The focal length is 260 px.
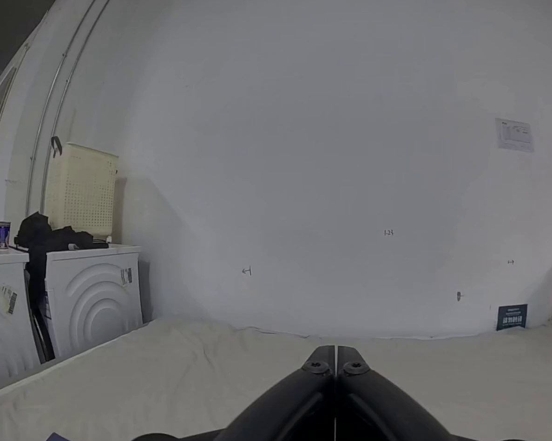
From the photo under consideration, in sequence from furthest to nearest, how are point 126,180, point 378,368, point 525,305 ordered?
point 126,180 → point 525,305 → point 378,368

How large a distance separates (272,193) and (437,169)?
0.77 m

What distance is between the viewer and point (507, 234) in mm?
885

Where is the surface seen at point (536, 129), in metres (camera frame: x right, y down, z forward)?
(1.300, -0.510, 0.841)

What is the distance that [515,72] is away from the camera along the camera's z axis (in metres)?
0.88

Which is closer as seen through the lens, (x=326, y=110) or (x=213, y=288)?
(x=326, y=110)

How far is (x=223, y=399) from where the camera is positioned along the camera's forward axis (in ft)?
1.92

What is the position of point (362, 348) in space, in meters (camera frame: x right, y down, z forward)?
(0.314, 0.495, 0.897)

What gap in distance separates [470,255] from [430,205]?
29.7cm

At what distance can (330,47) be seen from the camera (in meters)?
1.19

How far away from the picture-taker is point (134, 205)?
1.50 m

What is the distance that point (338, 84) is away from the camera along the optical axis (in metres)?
1.17

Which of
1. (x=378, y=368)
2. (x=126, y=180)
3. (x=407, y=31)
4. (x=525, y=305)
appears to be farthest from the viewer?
(x=126, y=180)

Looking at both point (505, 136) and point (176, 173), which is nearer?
point (505, 136)

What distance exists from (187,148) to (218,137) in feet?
0.66

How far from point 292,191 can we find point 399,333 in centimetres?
80.9

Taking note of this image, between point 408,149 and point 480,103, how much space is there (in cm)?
49.5

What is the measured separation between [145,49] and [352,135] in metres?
1.74

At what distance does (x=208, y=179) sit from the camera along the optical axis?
1341 mm

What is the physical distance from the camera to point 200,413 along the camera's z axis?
1.697ft

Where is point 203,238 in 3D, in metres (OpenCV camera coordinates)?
(-0.373, 0.087, 1.331)

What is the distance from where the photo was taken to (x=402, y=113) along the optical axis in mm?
1069
